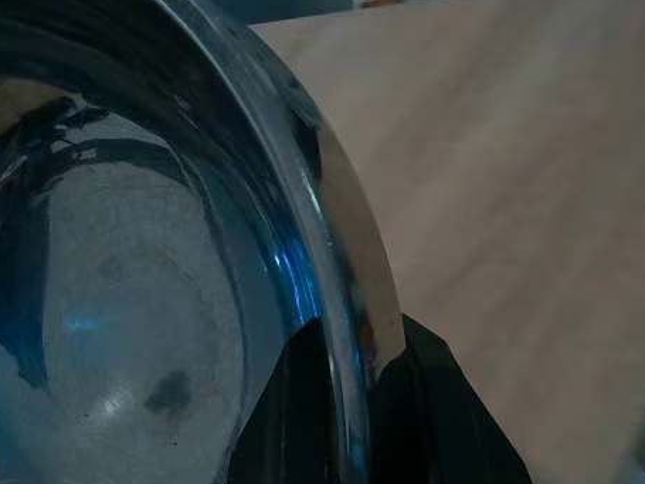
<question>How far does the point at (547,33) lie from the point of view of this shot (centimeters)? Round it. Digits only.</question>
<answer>34</answer>
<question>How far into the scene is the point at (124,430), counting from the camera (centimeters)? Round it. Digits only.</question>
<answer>13</answer>
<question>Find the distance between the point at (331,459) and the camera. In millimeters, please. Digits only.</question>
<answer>66</answer>
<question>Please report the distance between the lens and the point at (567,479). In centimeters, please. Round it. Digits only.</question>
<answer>16</answer>
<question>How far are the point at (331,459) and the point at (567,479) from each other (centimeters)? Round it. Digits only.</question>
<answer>12</answer>
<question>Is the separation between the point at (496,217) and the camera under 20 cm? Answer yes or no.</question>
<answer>No</answer>
